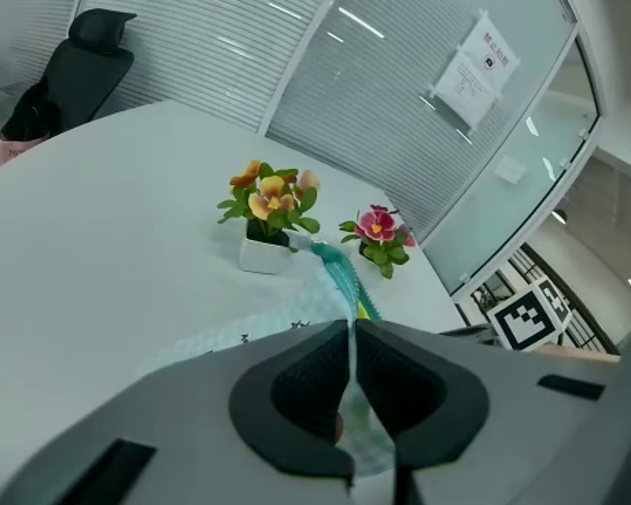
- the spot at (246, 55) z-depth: 20.7 inches
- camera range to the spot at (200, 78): 22.3 inches
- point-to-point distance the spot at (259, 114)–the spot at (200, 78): 10.5 inches
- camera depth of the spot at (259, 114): 26.7 inches
